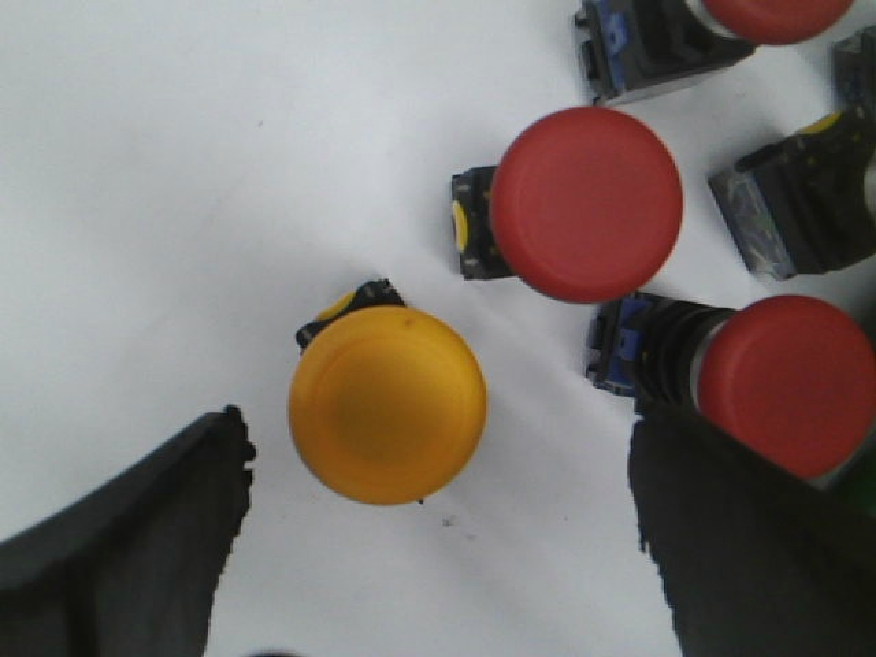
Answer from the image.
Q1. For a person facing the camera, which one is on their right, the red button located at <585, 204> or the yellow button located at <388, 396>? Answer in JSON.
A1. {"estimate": "the yellow button"}

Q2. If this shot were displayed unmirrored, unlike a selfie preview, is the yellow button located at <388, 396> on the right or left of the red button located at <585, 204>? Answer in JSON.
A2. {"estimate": "left"}

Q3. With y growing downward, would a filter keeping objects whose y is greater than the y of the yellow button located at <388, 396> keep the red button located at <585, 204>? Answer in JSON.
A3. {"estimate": "no"}

